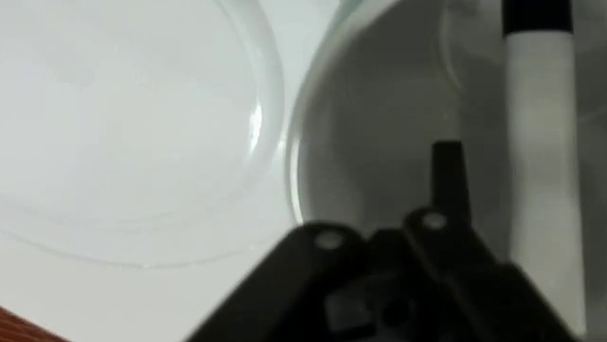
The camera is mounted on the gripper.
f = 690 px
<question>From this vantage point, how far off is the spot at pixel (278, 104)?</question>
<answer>0.233 meters.</answer>
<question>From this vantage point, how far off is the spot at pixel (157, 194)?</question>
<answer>0.264 meters.</answer>
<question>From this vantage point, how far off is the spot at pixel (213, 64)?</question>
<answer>0.229 meters.</answer>
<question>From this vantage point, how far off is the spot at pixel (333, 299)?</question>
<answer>0.112 meters.</answer>
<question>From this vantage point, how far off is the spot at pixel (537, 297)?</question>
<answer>0.094 meters.</answer>
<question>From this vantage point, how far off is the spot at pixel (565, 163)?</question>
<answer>0.148 meters.</answer>
